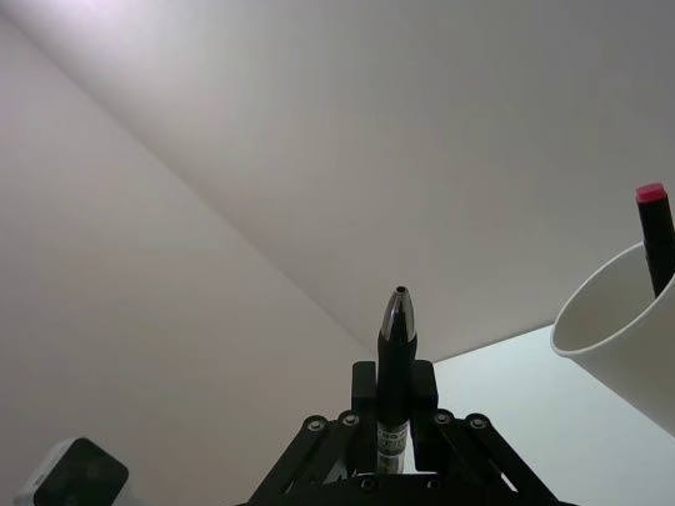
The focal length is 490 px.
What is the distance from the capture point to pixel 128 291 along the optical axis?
89.5 cm

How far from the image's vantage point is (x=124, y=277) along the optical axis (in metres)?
0.901

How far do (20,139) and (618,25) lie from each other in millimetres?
956

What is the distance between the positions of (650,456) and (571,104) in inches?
10.62

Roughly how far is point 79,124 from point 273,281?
474mm

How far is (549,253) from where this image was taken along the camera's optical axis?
0.525 metres

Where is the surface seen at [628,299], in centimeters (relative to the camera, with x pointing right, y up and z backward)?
(18.0, -2.9, -29.3)

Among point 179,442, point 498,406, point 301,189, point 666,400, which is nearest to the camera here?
point 666,400

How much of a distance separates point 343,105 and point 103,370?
1.982 feet

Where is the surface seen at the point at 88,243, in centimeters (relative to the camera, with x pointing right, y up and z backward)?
(-44.4, 1.7, -89.5)

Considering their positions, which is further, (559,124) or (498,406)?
(498,406)

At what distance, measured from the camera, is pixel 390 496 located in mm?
110

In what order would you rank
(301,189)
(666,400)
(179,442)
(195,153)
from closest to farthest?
(666,400) < (301,189) < (179,442) < (195,153)

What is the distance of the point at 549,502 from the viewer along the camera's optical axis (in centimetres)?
10.5

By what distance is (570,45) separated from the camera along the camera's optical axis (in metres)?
0.362

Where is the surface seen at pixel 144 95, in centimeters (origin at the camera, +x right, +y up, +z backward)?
(-33.5, 27.3, -87.4)

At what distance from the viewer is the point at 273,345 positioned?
0.971 meters

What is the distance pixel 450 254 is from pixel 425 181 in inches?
4.63

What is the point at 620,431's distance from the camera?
0.348m

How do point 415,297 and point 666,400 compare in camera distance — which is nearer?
point 666,400

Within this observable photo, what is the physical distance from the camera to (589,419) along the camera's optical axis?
1.279 feet

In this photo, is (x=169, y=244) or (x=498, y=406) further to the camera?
(x=169, y=244)

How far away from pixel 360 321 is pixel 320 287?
0.343 ft
